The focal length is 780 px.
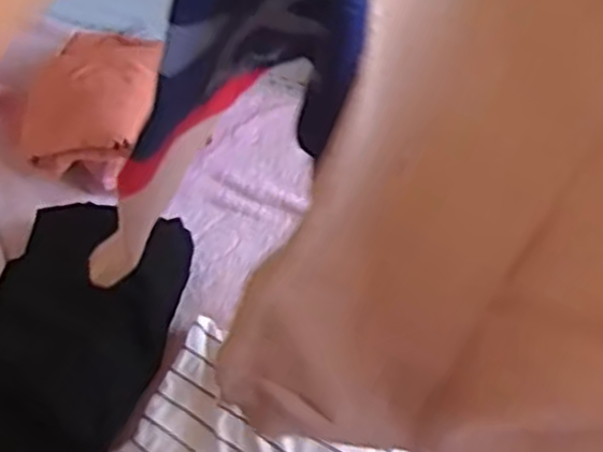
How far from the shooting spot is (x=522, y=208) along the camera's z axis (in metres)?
0.49

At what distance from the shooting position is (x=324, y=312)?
0.54 meters

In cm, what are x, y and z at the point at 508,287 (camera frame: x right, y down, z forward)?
(15.3, 4.5, 56.6)

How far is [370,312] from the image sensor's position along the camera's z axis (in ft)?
1.86

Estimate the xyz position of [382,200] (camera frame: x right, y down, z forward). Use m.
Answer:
(0.049, -0.016, 0.468)

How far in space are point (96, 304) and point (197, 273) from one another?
122 mm

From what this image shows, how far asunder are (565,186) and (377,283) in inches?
5.68

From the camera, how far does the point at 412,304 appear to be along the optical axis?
575 mm

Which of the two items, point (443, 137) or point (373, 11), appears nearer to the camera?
point (373, 11)

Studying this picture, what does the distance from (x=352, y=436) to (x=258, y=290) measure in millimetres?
265

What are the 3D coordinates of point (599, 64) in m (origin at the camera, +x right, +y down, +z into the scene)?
(0.154, -0.083, 0.395)

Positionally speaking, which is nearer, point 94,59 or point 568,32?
point 568,32

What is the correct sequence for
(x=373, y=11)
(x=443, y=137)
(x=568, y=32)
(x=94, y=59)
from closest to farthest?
1. (x=373, y=11)
2. (x=568, y=32)
3. (x=443, y=137)
4. (x=94, y=59)

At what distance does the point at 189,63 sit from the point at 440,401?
1.299ft

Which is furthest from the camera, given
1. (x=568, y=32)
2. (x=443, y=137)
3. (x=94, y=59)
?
(x=94, y=59)

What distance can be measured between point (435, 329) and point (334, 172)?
252mm

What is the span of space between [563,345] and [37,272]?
0.63 m

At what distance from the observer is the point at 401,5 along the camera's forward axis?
38.3 centimetres

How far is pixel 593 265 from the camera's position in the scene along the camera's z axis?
1.667 ft

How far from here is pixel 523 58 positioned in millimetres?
405

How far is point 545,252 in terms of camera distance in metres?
0.53

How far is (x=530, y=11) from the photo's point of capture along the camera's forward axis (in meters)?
0.39
